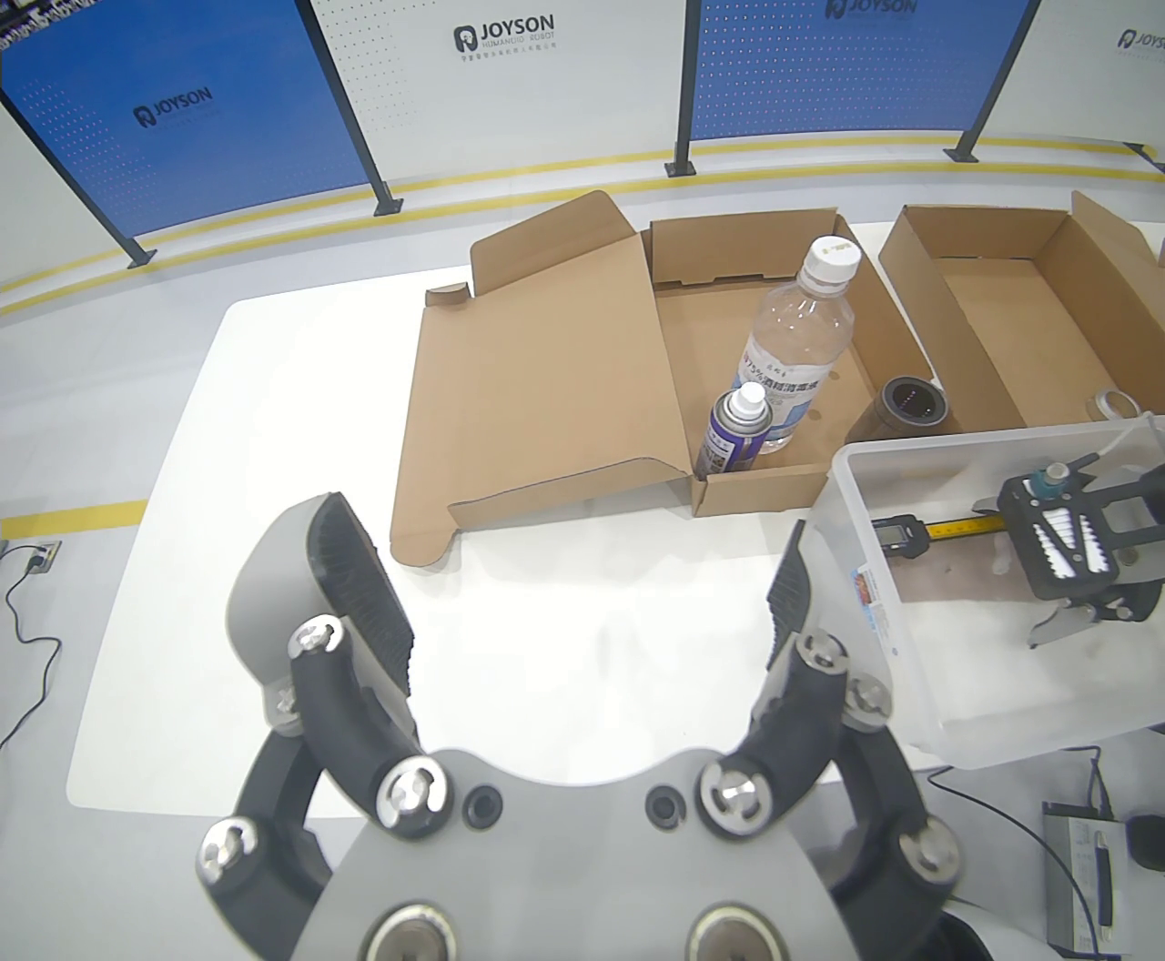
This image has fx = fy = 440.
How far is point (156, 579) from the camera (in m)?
0.41
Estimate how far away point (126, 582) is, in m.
0.41
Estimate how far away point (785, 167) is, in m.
2.00
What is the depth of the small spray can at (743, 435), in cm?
32.2
